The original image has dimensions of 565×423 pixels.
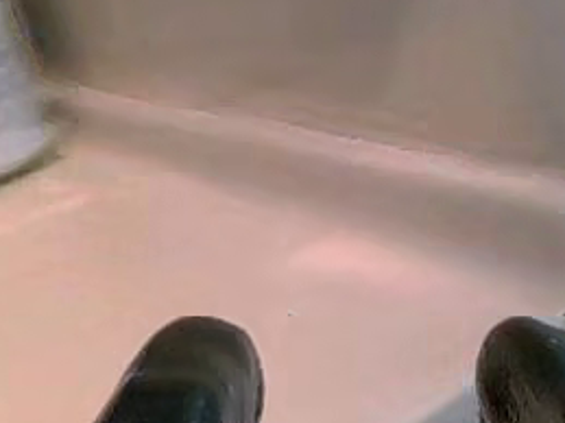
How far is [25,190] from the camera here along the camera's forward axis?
0.474 meters

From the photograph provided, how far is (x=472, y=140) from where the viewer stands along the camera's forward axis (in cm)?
28.6

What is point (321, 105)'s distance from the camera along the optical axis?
1.133ft

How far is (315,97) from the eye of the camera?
1.141 feet

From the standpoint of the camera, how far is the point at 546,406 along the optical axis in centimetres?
7.8

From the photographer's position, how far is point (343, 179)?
338mm

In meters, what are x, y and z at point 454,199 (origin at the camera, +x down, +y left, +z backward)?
(-0.004, -0.056, -0.291)

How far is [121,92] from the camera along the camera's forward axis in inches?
19.43

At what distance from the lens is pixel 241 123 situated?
39.5 cm

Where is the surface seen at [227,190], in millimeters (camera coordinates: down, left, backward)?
(-9, 24, -403)

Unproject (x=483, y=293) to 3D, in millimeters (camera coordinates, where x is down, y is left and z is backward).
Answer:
(26, -63, -278)

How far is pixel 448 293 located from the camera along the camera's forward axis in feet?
0.925
